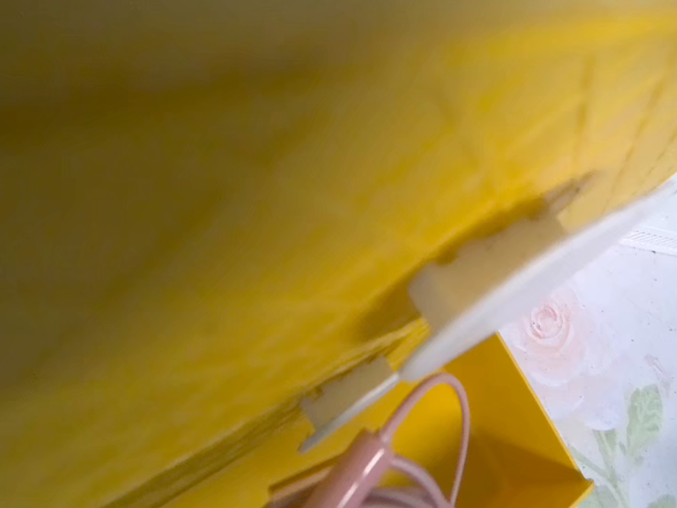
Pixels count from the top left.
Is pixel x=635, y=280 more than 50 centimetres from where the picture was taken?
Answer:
nope
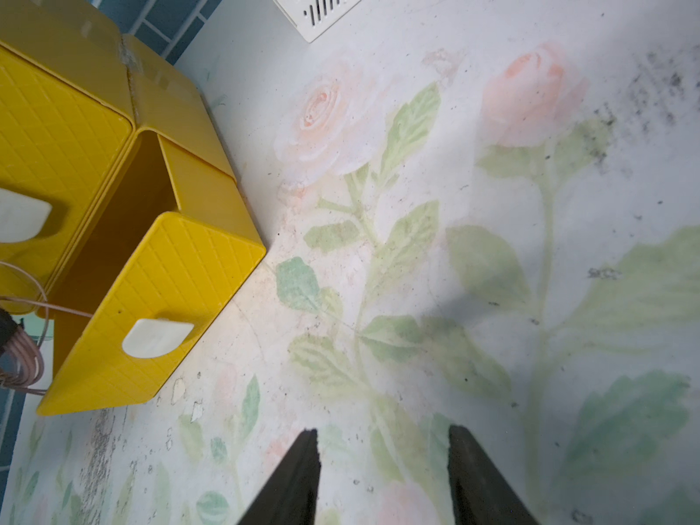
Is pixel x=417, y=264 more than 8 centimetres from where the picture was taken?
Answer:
yep
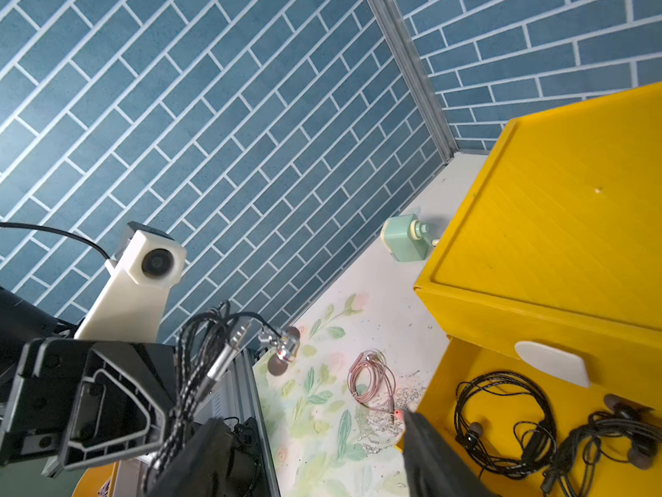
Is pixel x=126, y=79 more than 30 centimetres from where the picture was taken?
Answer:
yep
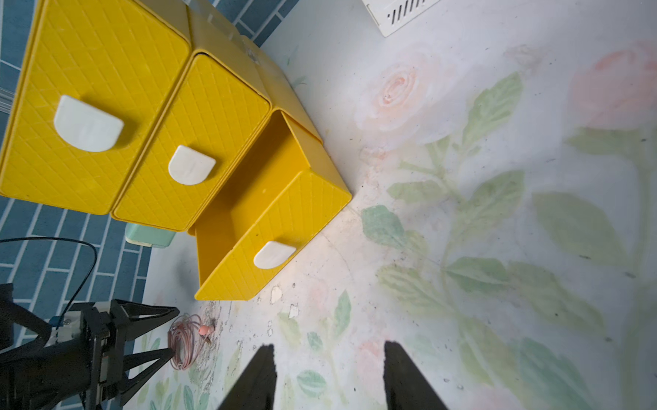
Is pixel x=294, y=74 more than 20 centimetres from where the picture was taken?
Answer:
yep
